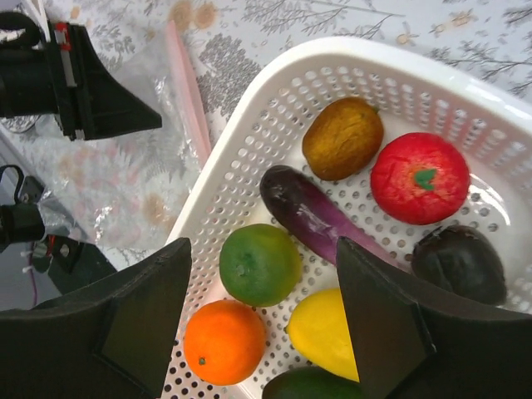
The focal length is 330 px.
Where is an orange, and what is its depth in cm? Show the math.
Position in the image: (224, 340)
Edge pixels: (187, 324), (260, 360)
Apparent size = sqrt((260 - 187)^2 + (360 - 324)^2) = 81 px
Real size ≈ 7.2 cm
Distance = focal length * real size / apparent size = 330 * 7.2 / 81 = 29.3 cm
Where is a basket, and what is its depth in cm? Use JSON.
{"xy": [421, 95], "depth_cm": 20.1}
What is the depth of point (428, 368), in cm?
6.6
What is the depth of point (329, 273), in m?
0.295
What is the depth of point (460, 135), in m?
0.216
